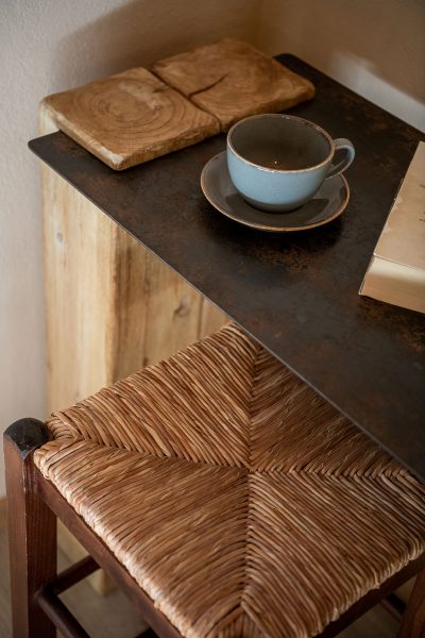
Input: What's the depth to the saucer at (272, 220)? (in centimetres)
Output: Its depth is about 126.2 cm.
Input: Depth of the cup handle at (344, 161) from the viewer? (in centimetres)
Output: That's 129.1 cm.
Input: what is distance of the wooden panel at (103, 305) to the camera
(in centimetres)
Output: I'd say 146.2 cm.
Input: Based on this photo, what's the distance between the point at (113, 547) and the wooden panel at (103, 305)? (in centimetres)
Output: Roughly 36.3 cm.
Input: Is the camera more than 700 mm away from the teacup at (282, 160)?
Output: Yes.
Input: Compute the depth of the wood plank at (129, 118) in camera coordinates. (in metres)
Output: It's 1.366 m away.
